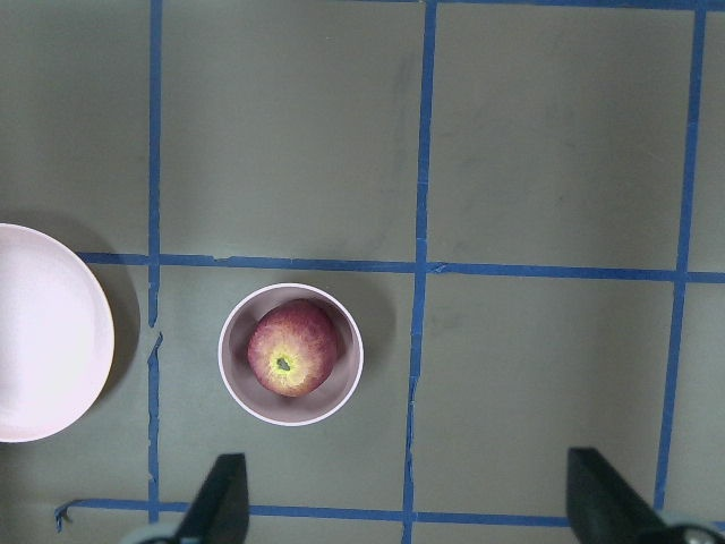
will need to grip the apple located at column 292, row 342, how wide is it
A: 0.039 m B: 0.075 m
B: 0.075 m
Hey, how wide's the bowl located at column 275, row 408?
A: 0.077 m B: 0.120 m C: 0.050 m
B: 0.120 m
Depth estimate for the bowl located at column 275, row 408, please.
A: 2.878 m B: 0.835 m C: 0.450 m D: 1.550 m
C: 0.450 m
distance from camera to the apple located at column 292, row 342?
A: 0.880 m B: 0.199 m C: 0.095 m D: 0.419 m
D: 0.419 m
